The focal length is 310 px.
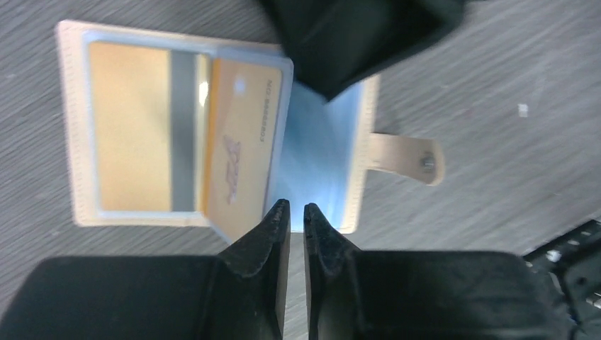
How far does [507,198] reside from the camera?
0.197 m

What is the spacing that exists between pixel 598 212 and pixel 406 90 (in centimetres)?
16.5

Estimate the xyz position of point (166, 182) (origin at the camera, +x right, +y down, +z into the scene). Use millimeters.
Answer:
(-72, 6, 165)

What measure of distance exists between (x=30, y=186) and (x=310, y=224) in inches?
6.34

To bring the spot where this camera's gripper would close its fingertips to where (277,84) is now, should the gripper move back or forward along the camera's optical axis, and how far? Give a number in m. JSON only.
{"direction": "back", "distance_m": 0.034}

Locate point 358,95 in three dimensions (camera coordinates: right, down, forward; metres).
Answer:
(0.031, -0.041, 0.163)

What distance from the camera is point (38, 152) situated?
161 mm

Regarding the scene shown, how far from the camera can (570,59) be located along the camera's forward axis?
177 mm

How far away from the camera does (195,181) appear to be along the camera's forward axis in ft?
0.547

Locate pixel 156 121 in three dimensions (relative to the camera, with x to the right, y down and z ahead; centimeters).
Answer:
(-7.3, -2.6, 15.5)

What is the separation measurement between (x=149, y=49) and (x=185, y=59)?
0.055 feet

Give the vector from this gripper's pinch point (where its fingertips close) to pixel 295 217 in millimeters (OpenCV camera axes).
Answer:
(-1, 9, 28)

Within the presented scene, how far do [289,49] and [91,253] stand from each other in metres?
0.166

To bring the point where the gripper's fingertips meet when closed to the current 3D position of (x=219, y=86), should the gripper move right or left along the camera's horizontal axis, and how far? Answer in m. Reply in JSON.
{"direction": "left", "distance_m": 0.036}

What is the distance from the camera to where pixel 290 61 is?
113 mm

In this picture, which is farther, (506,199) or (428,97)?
(506,199)

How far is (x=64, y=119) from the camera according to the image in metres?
0.158

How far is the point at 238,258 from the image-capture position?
0.078m

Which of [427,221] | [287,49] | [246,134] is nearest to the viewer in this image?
[287,49]

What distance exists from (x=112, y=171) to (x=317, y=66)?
122mm

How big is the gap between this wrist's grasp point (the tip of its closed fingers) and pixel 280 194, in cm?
2.4

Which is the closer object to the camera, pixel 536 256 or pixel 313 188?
pixel 313 188

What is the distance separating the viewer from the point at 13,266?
6.94 inches

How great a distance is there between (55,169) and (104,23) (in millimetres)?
82

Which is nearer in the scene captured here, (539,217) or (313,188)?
(313,188)

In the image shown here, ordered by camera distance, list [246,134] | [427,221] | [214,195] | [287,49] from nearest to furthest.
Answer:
[287,49]
[246,134]
[214,195]
[427,221]

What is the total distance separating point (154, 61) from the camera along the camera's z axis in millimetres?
147
